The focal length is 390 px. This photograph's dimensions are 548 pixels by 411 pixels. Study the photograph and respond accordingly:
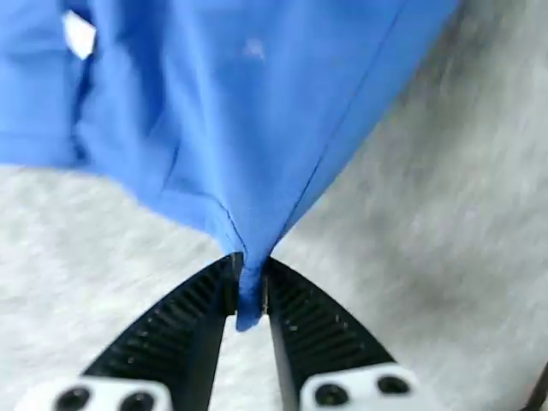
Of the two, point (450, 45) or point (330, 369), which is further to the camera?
point (450, 45)

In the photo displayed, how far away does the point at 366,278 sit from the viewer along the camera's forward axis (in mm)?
248

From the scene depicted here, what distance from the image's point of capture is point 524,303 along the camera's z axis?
24.8 centimetres

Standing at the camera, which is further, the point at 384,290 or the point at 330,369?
the point at 384,290

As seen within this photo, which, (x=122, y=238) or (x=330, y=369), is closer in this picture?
(x=330, y=369)

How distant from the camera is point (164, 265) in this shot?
24.8 centimetres

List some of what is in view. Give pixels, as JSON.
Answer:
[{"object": "blue shirt", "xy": [256, 128]}]

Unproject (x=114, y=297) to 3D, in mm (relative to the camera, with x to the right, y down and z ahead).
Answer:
(-99, 64, 258)

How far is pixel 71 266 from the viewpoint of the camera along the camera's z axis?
0.831 feet

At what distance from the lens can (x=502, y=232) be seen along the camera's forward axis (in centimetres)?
23.8

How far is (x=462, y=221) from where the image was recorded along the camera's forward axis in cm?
23.8

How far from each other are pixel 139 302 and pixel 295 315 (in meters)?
0.186

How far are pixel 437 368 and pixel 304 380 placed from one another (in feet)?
0.733

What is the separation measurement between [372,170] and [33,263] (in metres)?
0.222

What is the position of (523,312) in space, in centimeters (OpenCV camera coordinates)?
(16.6, 7.1, 24.9)

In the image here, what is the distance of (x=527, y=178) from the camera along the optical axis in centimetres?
23.1

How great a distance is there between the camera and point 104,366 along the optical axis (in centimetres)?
8.1

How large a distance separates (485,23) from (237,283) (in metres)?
0.198
